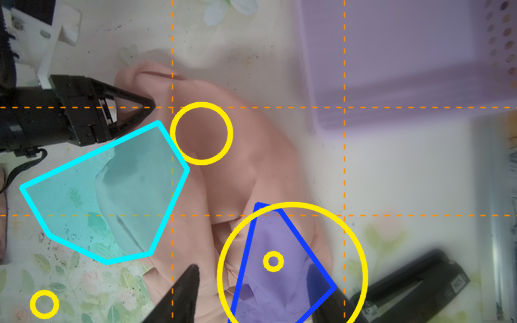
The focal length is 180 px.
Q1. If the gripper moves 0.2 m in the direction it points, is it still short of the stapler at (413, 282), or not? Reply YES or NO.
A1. NO.

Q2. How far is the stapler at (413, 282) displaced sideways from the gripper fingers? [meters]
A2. Right: 0.236 m.

